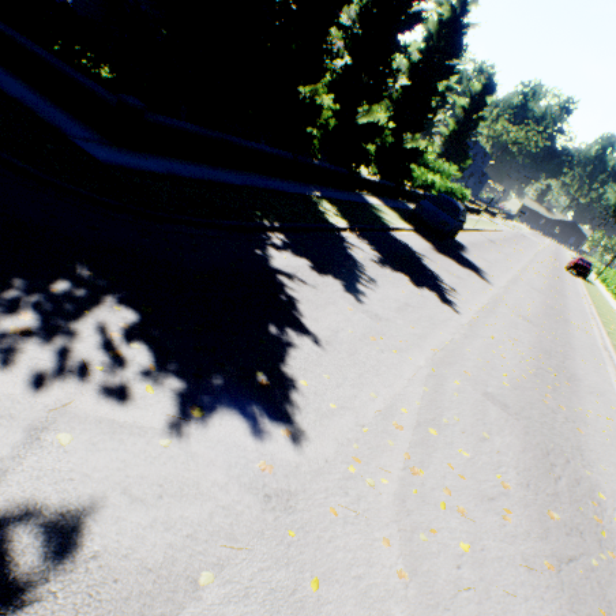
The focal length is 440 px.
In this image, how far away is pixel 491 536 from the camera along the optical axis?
13.3 ft

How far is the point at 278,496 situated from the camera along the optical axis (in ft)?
11.0

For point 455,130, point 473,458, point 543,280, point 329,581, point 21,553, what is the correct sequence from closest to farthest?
1. point 21,553
2. point 329,581
3. point 473,458
4. point 543,280
5. point 455,130

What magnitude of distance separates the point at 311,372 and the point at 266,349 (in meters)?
0.61

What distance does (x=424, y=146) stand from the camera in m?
25.6

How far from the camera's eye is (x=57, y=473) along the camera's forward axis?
9.03ft

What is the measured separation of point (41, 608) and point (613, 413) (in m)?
11.1

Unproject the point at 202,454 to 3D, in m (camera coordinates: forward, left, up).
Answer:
(3.40, 0.85, -1.19)

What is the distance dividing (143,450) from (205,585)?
3.63 feet

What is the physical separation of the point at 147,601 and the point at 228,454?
1.31 m

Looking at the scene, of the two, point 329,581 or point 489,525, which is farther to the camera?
point 489,525

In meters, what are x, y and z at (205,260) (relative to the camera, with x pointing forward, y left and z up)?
(6.70, 1.54, 0.67)

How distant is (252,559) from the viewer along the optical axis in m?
2.79

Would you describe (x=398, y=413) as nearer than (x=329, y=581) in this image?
No

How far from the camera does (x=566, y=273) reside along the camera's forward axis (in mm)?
39731

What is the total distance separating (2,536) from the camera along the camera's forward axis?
7.54 ft

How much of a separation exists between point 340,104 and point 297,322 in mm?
14893

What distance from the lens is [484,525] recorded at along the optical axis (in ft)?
13.6

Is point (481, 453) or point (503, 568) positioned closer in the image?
point (503, 568)

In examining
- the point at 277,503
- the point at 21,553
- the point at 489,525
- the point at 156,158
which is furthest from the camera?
the point at 156,158

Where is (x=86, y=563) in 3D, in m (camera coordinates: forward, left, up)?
(2.35, 1.26, -1.46)

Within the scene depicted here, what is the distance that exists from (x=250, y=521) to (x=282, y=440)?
0.98 m

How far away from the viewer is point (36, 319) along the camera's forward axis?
13.0ft
